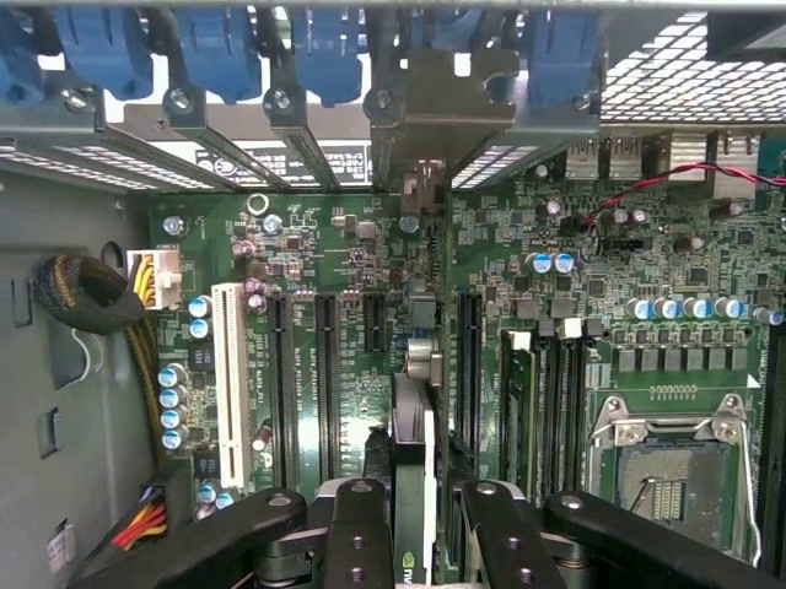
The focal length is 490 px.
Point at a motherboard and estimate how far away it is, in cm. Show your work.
Location: (598, 367)
Endpoints: (160, 324), (766, 373)
Apparent size = √((766 - 160)² + (373 - 324)²) = 608 px
Physical size ≈ 27.4 cm
Distance from the camera = focal length · physical size / apparent size = 490 · 27.4 / 608 = 22.1 cm
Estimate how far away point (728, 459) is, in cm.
22.3
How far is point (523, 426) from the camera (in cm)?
20.3
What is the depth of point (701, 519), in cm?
22.5
